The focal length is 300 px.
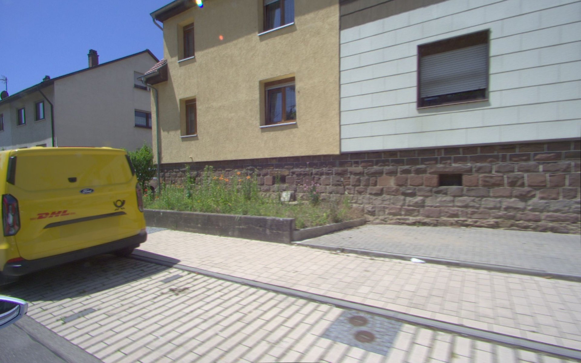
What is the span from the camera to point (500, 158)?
20.7 ft

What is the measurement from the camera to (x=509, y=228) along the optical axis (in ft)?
20.5

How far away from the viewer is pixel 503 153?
630 centimetres

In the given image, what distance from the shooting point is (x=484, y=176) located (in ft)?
21.2

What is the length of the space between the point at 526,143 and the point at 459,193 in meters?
1.55

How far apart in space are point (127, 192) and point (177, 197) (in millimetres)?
3456

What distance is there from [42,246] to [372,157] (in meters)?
6.82

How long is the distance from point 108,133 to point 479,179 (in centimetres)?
2248

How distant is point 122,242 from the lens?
4.77m

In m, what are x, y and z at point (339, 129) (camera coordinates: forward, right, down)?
(8.14, 1.35, -1.53)

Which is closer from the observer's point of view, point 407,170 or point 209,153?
point 407,170

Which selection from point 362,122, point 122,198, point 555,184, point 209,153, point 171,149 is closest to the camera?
point 122,198

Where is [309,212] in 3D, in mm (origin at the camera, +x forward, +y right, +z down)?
(6961, 439, 570)

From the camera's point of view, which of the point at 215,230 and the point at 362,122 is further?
the point at 362,122

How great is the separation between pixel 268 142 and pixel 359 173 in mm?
3129

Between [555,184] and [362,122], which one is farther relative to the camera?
[362,122]

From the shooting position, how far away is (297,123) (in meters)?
8.86

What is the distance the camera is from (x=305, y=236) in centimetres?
622

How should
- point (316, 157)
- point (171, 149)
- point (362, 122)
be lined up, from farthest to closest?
point (171, 149) > point (316, 157) > point (362, 122)

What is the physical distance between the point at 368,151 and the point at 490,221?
122 inches

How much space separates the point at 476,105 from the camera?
6473 millimetres

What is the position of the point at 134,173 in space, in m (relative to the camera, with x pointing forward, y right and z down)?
(5.11, -2.69, -0.22)

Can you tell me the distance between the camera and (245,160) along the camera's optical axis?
10.1m
